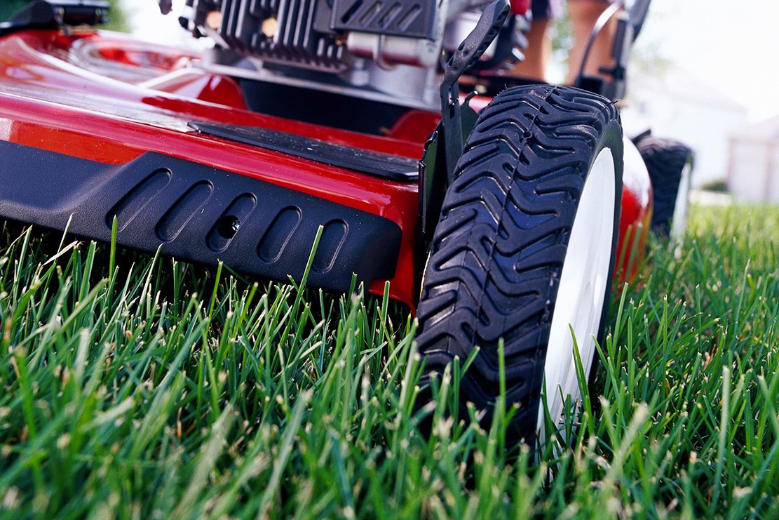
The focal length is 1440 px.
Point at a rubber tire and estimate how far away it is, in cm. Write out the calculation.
Pixel: (513, 244)
Edge pixels: (462, 414), (557, 88)
Size in pixels = √((557 - 462)² + (414 - 88)²) = 340 px
Physical size ≈ 18.8 cm
Depth = focal length × physical size / size in pixels = 1440 × 18.8 / 340 = 79.6 cm
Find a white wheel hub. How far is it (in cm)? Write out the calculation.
Pixel: (580, 290)
Edge pixels: (543, 438), (608, 147)
Size in pixels = √((608 - 543)² + (438 - 147)²) = 298 px
Physical size ≈ 18.3 cm
Depth = focal length × physical size / size in pixels = 1440 × 18.3 / 298 = 88.4 cm
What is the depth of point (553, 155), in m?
0.833
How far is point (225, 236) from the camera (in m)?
0.877
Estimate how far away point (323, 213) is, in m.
0.876
